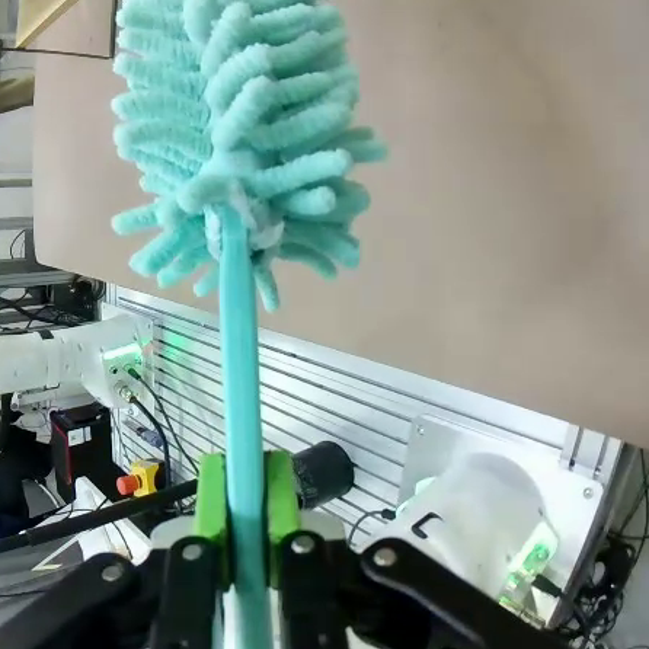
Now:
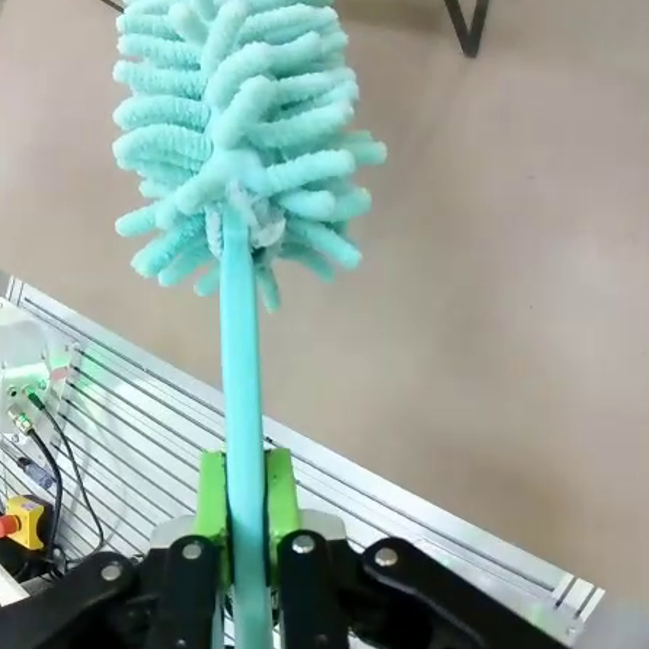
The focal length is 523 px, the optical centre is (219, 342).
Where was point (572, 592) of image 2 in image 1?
[583, 448]
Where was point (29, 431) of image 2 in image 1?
[131, 399]
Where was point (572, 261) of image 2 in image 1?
[398, 100]
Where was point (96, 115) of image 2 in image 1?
[103, 137]
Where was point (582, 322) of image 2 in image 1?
[421, 148]
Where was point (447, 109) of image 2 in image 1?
hidden
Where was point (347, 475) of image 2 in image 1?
[353, 368]
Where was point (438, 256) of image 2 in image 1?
hidden
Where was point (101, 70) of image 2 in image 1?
[98, 102]
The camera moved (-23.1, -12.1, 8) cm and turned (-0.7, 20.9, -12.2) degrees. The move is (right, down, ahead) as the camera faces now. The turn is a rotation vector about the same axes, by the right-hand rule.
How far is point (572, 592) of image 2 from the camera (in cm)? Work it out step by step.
Match in image 1: (583, 448)
Lens distortion: too large to triangulate
Depth ≈ 43.0 cm
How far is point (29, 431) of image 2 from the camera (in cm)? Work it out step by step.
Match in image 1: (131, 399)
Lens distortion: too large to triangulate
Depth ≈ 80.8 cm
